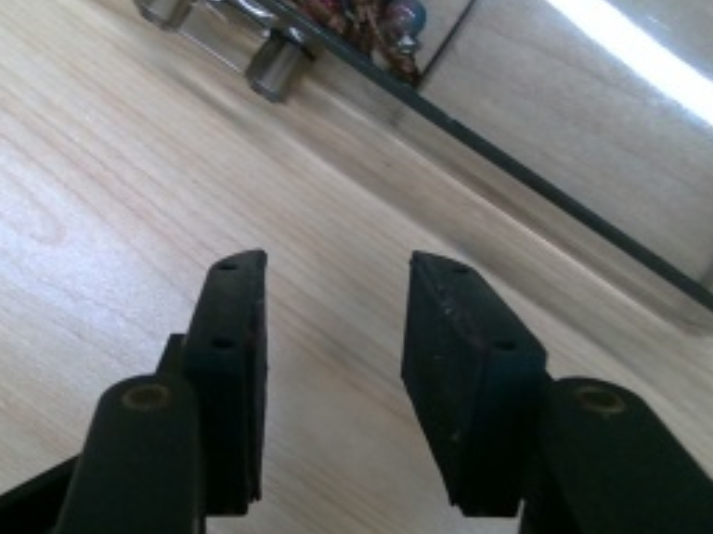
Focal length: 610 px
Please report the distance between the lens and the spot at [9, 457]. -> Approximately 13.0 cm.
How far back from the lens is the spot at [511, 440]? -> Its depth is about 7.8 cm.
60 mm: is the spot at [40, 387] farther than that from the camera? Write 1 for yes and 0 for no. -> 1
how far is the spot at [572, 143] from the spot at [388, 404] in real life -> My estimate is 6.7 cm.
